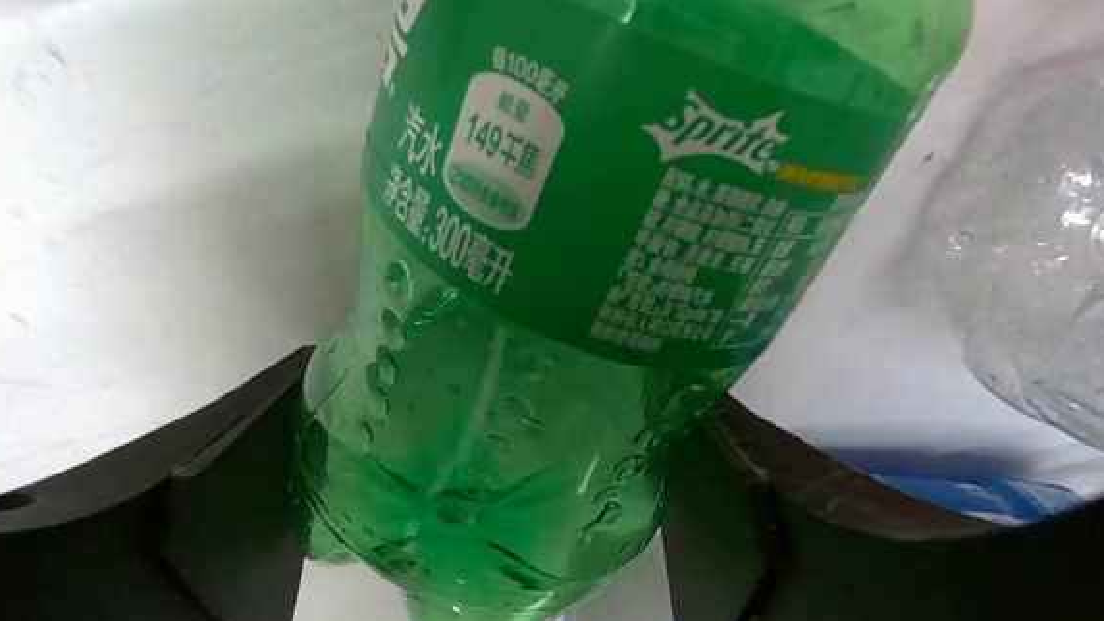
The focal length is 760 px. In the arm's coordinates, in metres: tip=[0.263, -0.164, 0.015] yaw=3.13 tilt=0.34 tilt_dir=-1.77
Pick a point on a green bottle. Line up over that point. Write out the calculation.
Green bottle: pixel (644, 141)
Where the gripper would land: (488, 368)
Error right in the image: about 0.016 m
Error up in the image: about 0.065 m
Image right, in the arm's axes = (cos(yaw), sin(yaw)) = (cos(3.13), sin(3.13)) = (-1.000, 0.012)
Image up, in the arm's axes = (-sin(yaw), cos(yaw)) = (-0.012, -1.000)
Move = error right * image right + error up * image up = 0.016 * (-1.000, 0.012) + 0.065 * (-0.012, -1.000) = (-0.017, -0.065) m
Goal = tip + move = (0.263, -0.164) + (-0.017, -0.065) = (0.246, -0.229) m
Distance to move = sqrt((-0.017)^2 + (-0.065)^2) = 0.067 m
Already lined up (within 0.02 m)? 0.067 >= 0.02, so no
